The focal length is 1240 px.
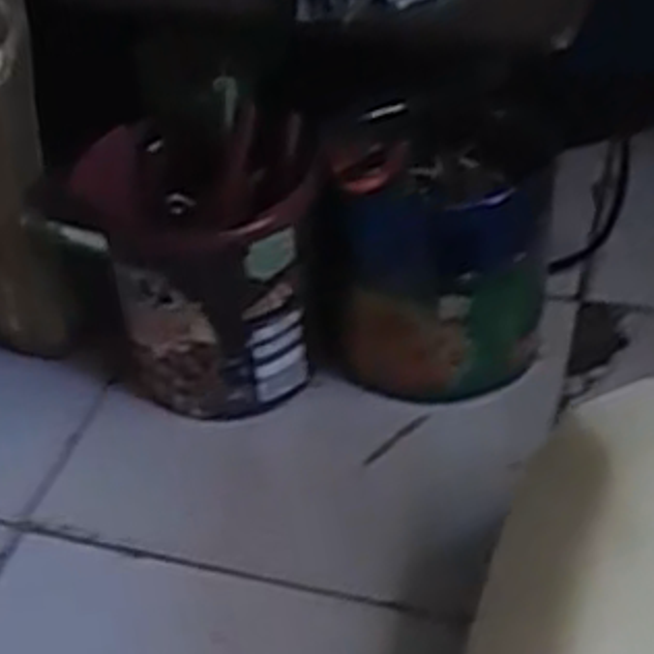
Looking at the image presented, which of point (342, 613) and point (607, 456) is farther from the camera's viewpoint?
point (342, 613)

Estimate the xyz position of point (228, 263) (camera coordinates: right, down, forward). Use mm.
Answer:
(-59, -38, 744)

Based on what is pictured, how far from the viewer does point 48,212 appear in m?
0.80

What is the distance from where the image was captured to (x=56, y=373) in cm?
85.1

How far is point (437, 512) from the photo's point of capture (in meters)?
0.76

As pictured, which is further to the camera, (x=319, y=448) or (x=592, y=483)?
(x=319, y=448)

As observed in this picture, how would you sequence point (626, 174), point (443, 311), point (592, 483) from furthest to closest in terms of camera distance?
1. point (626, 174)
2. point (443, 311)
3. point (592, 483)

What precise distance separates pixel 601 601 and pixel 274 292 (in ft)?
1.00

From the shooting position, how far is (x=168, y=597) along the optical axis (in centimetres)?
71.4

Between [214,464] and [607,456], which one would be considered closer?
[607,456]

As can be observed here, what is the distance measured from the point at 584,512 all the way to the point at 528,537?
0.109 ft

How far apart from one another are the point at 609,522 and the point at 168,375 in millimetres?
344

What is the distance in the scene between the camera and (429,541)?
28.97 inches

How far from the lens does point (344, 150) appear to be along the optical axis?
86.1 cm

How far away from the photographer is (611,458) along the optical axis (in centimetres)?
57.5

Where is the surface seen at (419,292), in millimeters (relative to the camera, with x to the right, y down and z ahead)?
(57, -21, 779)

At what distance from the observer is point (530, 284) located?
78.3cm

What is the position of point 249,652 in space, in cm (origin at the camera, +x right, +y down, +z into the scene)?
(-4.4, 18.5, 70.6)

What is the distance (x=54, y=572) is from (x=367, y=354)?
241mm

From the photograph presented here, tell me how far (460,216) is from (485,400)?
14.5 cm

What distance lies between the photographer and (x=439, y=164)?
31.92 inches

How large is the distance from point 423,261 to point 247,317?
114mm

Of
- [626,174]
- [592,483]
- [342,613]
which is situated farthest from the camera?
[626,174]
